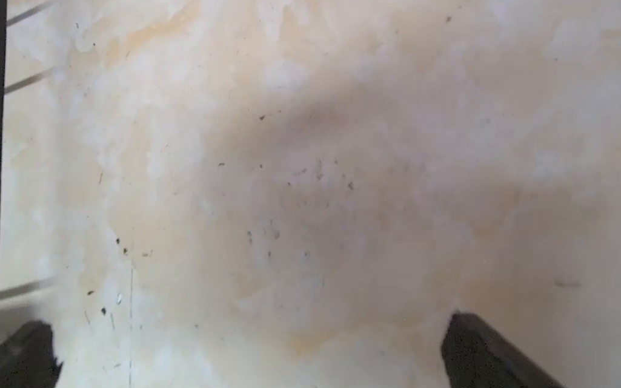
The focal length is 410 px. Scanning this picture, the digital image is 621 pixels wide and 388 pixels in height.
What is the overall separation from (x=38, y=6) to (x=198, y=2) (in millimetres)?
98

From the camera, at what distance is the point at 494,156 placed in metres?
0.131

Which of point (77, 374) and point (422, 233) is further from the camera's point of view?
point (77, 374)

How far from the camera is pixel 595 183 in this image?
4.93 inches

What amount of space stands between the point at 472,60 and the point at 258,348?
112 millimetres

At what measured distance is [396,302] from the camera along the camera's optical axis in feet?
0.446

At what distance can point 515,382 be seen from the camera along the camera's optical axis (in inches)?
3.30

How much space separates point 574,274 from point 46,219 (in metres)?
0.193

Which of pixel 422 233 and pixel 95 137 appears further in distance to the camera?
pixel 95 137

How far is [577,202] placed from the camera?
0.414ft

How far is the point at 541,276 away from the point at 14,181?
0.210 metres

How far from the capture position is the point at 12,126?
18.0 cm

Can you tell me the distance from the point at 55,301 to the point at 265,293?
0.310 feet

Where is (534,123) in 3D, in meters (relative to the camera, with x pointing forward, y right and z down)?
(0.129, 0.064, -0.021)

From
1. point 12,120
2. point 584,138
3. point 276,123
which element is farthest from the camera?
point 12,120

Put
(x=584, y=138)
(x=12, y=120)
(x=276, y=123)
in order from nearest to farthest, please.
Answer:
(x=584, y=138) → (x=276, y=123) → (x=12, y=120)

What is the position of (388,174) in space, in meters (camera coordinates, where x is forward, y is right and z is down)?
(0.138, 0.024, -0.007)

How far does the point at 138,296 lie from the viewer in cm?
15.7

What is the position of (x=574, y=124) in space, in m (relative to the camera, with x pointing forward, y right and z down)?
(0.127, 0.074, -0.020)

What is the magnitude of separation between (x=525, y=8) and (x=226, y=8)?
10.5 cm

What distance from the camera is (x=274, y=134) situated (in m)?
0.148

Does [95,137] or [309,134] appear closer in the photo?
[309,134]

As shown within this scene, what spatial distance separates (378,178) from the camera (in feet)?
0.455
